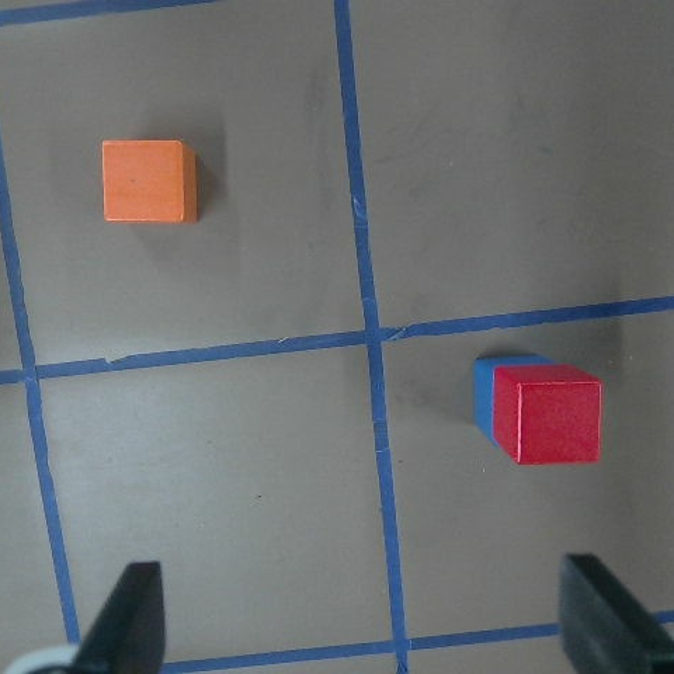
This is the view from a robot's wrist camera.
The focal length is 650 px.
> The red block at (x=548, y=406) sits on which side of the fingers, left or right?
right
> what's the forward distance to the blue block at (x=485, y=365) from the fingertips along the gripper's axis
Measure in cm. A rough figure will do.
about 29 centimeters
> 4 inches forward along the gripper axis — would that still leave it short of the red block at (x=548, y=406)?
yes
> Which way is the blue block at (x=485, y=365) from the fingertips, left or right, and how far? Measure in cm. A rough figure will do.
11 centimeters right
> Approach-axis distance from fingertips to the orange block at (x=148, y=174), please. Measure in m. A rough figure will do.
about 0.25 meters
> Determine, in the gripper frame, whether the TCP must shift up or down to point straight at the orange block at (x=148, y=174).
up
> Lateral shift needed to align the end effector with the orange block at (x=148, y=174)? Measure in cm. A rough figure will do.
11 centimeters left
